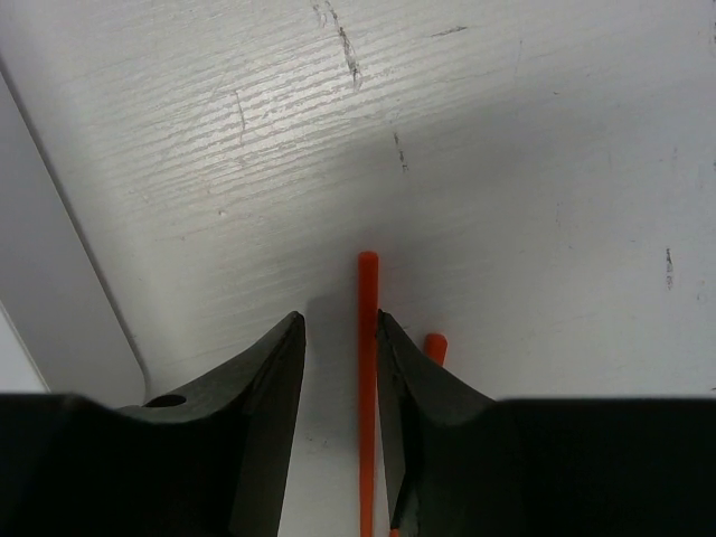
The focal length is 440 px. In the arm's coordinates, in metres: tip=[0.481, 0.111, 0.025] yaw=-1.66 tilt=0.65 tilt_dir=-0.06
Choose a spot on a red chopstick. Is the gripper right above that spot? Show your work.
Red chopstick: pixel (367, 380)
Spot straight below the gripper: (341, 315)
Offset right in the picture ~ 0.010 m
Offset up in the picture ~ -0.025 m
Picture right, in the arm's axes = (cos(yaw), sin(yaw)) = (cos(-1.66), sin(-1.66)) = (-0.089, -0.996)
Picture up, in the arm's axes = (-sin(yaw), cos(yaw)) = (0.996, -0.089)
Move = offset right * picture right + offset up * picture up = 0.010 * (-0.089, -0.996) + (-0.025) * (0.996, -0.089) = (-0.026, -0.008) m
Goal = tip + move = (0.481, 0.111) + (-0.026, -0.008) = (0.455, 0.103) m
Length of the move = sqrt((-0.026)**2 + (-0.008)**2) = 0.027 m
Lined up (within 0.02 m)? 0.027 >= 0.02, so no
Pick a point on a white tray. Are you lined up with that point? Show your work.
White tray: pixel (63, 292)
Spot straight below the gripper: (341, 315)
Offset right in the picture ~ -0.087 m
Offset up in the picture ~ 0.013 m
Picture right, in the arm's axes = (cos(yaw), sin(yaw)) = (cos(-1.66), sin(-1.66)) = (-0.089, -0.996)
Picture up, in the arm's axes = (-sin(yaw), cos(yaw)) = (0.996, -0.089)
Move = offset right * picture right + offset up * picture up = -0.087 * (-0.089, -0.996) + 0.013 * (0.996, -0.089) = (0.021, 0.085) m
Goal = tip + move = (0.481, 0.111) + (0.021, 0.085) = (0.502, 0.196) m
Length of the move = sqrt(0.021**2 + 0.085**2) = 0.088 m
Lined up (within 0.02 m)? 0.088 >= 0.02, so no
